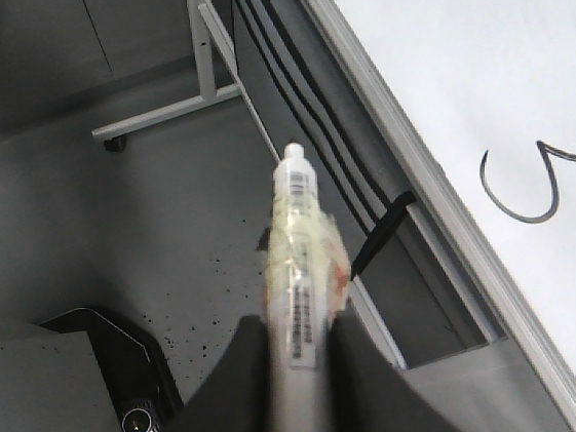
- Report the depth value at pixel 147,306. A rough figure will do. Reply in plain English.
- Pixel 147,306 appears at a camera distance of 111 centimetres.
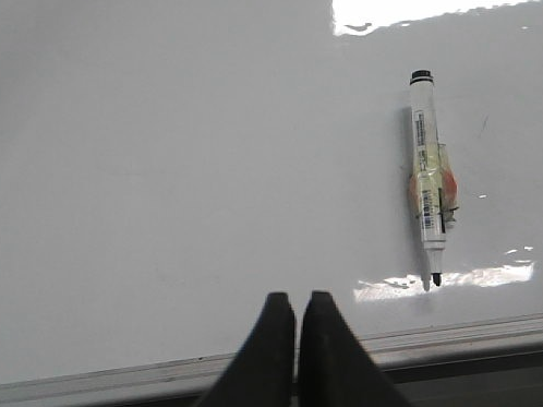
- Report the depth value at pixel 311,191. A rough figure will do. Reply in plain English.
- Pixel 311,191 appears at a camera distance of 36 centimetres.
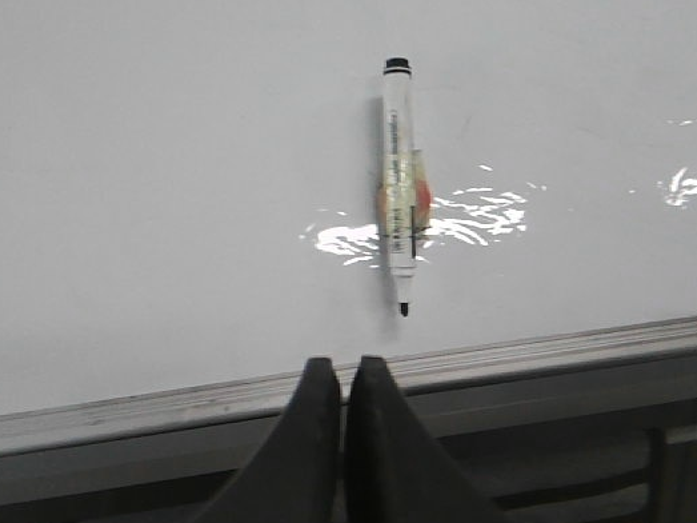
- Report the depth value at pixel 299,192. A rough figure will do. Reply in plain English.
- Pixel 299,192 appears at a camera distance of 36 centimetres.
